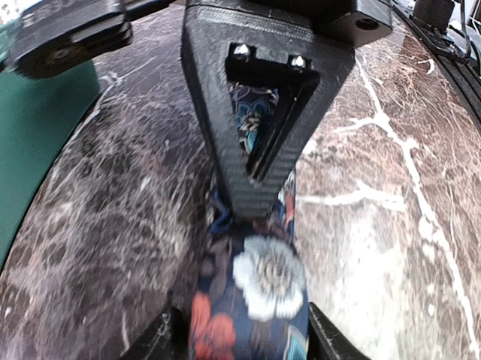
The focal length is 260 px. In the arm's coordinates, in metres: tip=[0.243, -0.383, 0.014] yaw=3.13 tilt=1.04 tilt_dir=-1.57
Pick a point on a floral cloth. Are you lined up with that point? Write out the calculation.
Floral cloth: pixel (249, 304)
Spot straight below the gripper: (240, 317)
Error right in the picture ≈ 0.003 m
Error up in the picture ≈ 0.001 m
Picture right, in the arm's axes = (cos(yaw), sin(yaw)) = (cos(3.13), sin(3.13)) = (-1.000, 0.012)
Picture up, in the arm's axes = (-sin(yaw), cos(yaw)) = (-0.012, -1.000)
Move = error right * picture right + error up * picture up = 0.003 * (-1.000, 0.012) + 0.001 * (-0.012, -1.000) = (-0.003, -0.001) m
Goal = tip + move = (0.243, -0.383) + (-0.003, -0.001) = (0.240, -0.384) m
Distance to move = sqrt((-0.003)^2 + (-0.001)^2) = 0.003 m
Lined up (within 0.02 m)? 0.003 < 0.02, so yes
